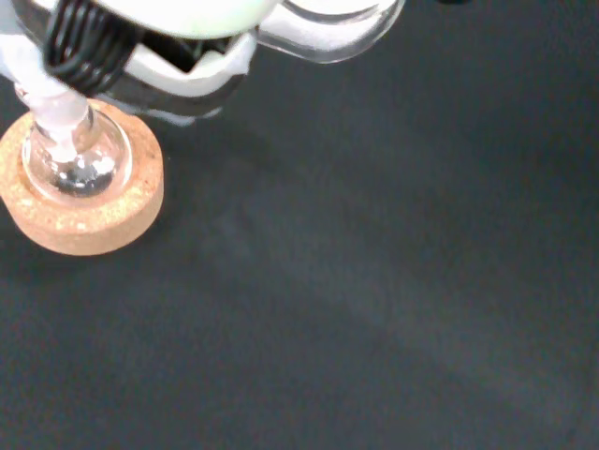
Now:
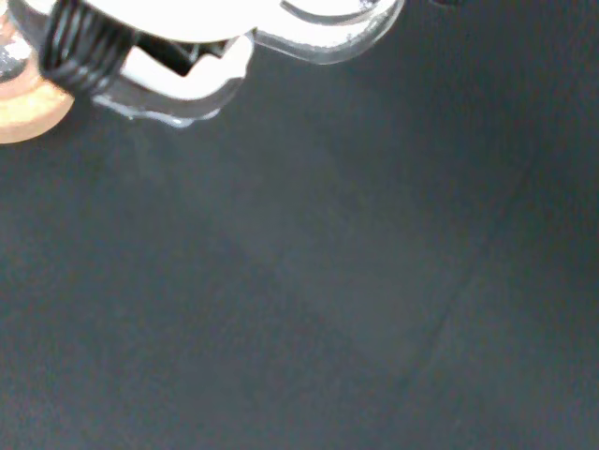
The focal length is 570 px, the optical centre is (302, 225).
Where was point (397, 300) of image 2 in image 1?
[533, 339]
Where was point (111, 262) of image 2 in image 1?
[220, 347]
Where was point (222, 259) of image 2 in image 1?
[329, 325]
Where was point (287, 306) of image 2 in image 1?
[411, 364]
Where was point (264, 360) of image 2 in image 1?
[401, 429]
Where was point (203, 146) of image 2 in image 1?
[287, 219]
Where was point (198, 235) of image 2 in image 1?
[300, 305]
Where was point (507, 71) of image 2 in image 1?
[575, 91]
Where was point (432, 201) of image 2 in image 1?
[538, 228]
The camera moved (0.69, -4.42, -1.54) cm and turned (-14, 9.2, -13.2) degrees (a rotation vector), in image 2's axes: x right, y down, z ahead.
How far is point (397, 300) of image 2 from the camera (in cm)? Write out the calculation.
Match in image 1: (533, 339)
Lens distortion: small
With the camera's turn undone = (533, 339) rotated by (14, -9.2, 13.2) degrees = (414, 233)
Shift in y = 233 - 300 = -67 px
Pixels from centre = 233 - 225 = 8 px
Depth = (focal length · move down - pixels from centre · move ahead) / shift = (570 · (-4.42) - 8 · (-1.54)) / (-67) = (-2519.4 - (-12.32)) / (-67) = -2507.08 / (-67) = 37.4 cm
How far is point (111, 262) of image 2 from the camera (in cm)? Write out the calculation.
Match in image 1: (220, 347)
Lens distortion: small
With the camera's turn undone = (220, 347) rotated by (14, -9.2, 13.2) degrees = (116, 176)
Shift in y = 176 - 262 = -86 px
Pixels from centre = 176 - 225 = -49 px
Depth = (focal length · move down - pixels from centre · move ahead) / shift = (570 · (-4.42) - (-49) · (-1.54)) / (-86) = (-2519.4 - 75.46) / (-86) = -2594.86 / (-86) = 30.2 cm
